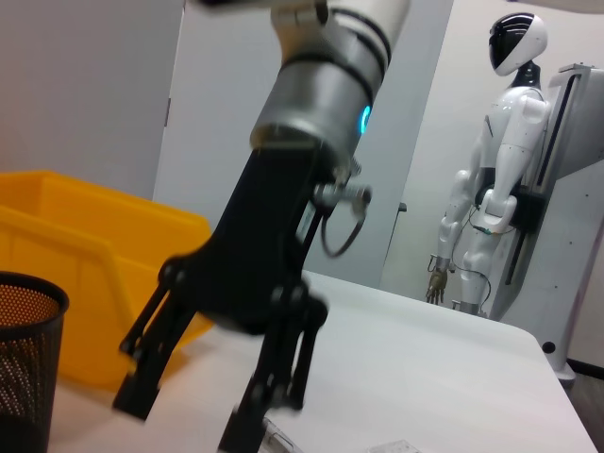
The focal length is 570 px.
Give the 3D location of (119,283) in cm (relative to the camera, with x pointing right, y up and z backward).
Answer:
(-12.4, -3.9, -40.5)

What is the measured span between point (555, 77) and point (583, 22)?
61.1cm

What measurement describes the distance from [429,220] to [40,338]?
2464 millimetres

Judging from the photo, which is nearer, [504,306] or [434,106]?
[504,306]

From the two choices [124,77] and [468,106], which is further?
[468,106]

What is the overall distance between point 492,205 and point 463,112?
2.734ft

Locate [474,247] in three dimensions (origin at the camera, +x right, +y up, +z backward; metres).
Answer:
(0.579, -0.062, -1.872)

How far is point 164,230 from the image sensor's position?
53.3 centimetres

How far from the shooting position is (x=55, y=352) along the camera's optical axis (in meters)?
0.323

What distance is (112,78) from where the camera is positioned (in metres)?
0.702

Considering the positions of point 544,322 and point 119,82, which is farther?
point 544,322

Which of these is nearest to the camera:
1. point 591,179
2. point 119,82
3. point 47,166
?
point 47,166

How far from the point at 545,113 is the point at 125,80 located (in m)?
1.495

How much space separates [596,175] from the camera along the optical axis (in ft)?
6.111

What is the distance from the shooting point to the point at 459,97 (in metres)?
2.537

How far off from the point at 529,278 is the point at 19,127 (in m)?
1.759

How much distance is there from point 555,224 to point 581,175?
17.6 centimetres

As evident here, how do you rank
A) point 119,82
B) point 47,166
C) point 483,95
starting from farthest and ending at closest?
point 483,95 → point 119,82 → point 47,166

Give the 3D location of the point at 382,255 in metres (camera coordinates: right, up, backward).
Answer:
(0.147, -0.045, -0.970)

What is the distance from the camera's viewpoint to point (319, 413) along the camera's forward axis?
0.474 m

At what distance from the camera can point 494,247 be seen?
73.24 inches

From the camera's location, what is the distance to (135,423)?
0.411 metres

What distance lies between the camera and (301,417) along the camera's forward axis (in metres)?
0.462
